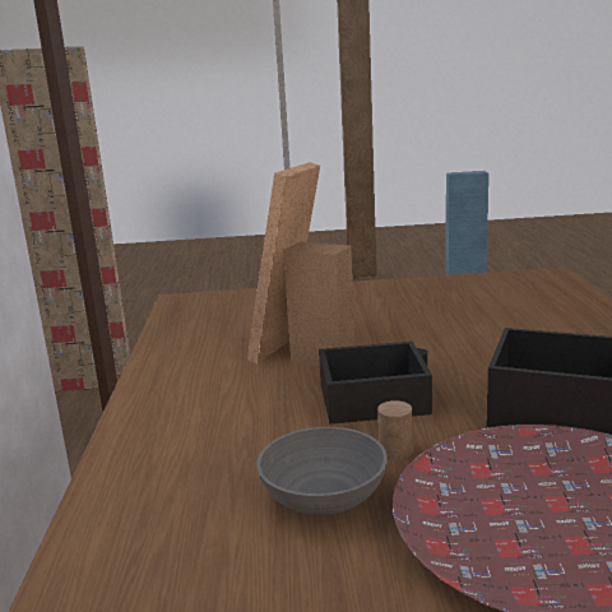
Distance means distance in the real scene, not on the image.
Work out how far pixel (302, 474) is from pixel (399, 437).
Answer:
Roughly 0.098 m.
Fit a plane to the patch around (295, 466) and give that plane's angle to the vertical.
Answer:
Roughly 44°.
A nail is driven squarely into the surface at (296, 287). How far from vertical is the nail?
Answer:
Roughly 90°.
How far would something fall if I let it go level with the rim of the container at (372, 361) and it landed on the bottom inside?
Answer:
Roughly 0.040 m.
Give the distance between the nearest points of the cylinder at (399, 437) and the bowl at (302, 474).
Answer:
Roughly 0.027 m.
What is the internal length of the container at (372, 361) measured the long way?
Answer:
Roughly 0.099 m.
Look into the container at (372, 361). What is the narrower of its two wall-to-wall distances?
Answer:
Roughly 0.086 m.
